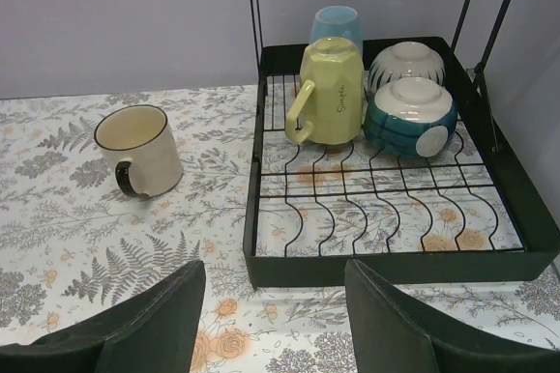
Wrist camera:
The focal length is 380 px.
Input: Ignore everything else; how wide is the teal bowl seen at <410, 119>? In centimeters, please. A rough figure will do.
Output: It measures about 11 cm.
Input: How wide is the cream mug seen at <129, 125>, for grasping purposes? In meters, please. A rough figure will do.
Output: Something like 0.08 m.
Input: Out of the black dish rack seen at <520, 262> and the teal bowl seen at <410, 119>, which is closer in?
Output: It's the black dish rack.
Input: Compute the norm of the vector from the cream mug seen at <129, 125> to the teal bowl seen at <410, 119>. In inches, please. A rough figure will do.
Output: Straight line: 14 in.
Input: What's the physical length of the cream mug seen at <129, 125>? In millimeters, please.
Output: around 116 mm
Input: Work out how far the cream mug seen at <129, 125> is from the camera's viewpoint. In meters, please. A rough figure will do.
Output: It's 0.48 m away.
